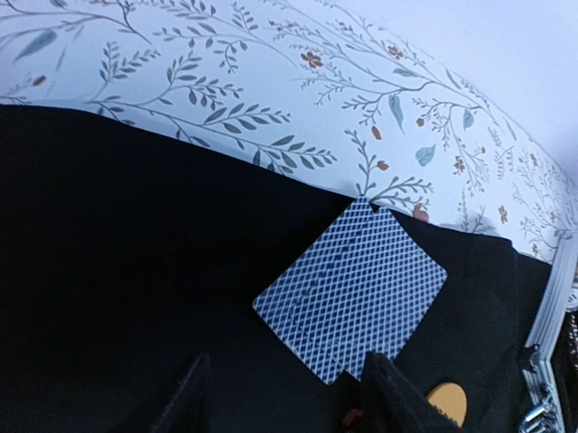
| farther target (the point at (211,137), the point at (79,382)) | The point at (211,137) |
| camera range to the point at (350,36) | 8.4 in |
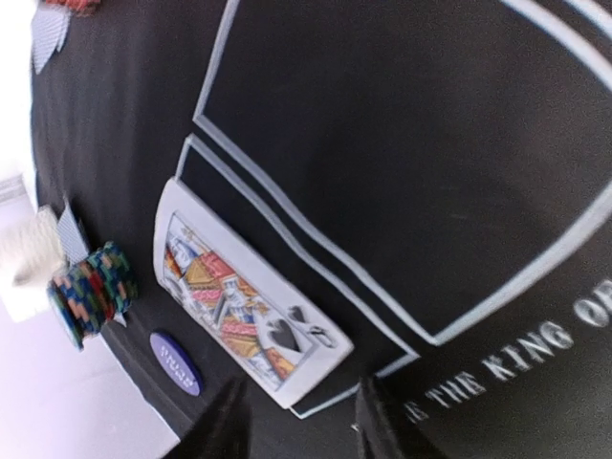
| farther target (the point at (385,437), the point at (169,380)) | The point at (169,380) |
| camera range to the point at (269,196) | 3.5 in |
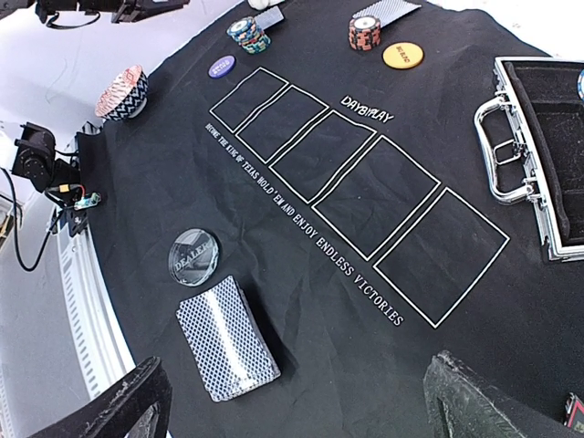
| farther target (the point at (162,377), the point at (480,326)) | The point at (480,326) |
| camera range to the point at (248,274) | 11.0 in |
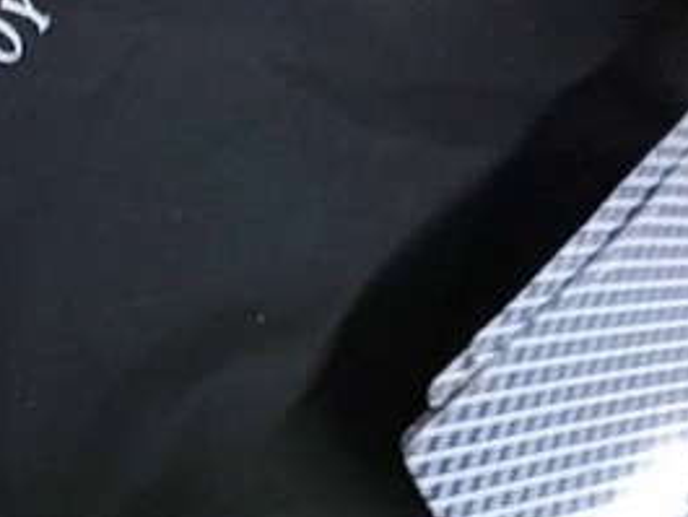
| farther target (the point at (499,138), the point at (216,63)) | The point at (499,138) |
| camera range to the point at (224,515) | 4.8 in |
